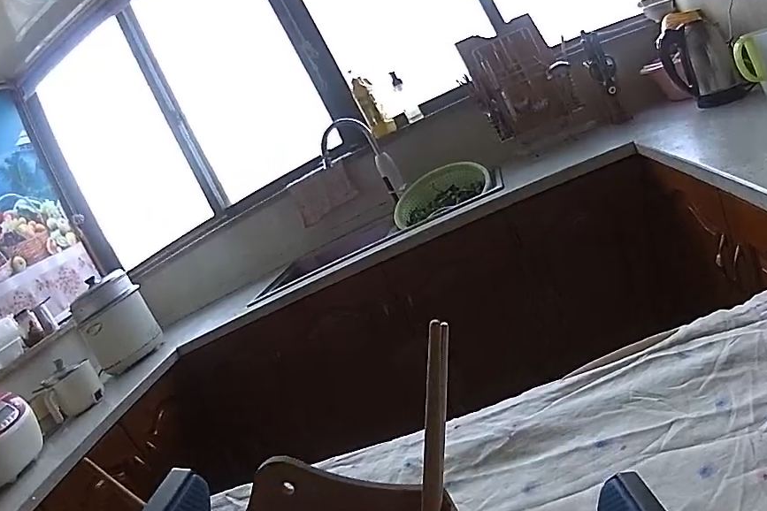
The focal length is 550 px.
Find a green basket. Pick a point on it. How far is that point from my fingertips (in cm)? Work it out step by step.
Where the fingertips would meet: pixel (404, 476), depth ≈ 12.9 cm
Green basket: pixel (420, 195), depth ≈ 162.4 cm
Ahead = object depth - fingertip depth = 162.4 - 12.9 = 149.5 cm
Right of the fingertips ≈ 6.1 cm
Down from the fingertips ≈ -43.1 cm
Total distance = √(ahead² + right² + down²) = √(149.5² + 6.1² + (-43.1)²) = 155.7 cm
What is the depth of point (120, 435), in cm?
124.5
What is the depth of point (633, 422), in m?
0.42
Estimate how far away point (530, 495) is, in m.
0.41
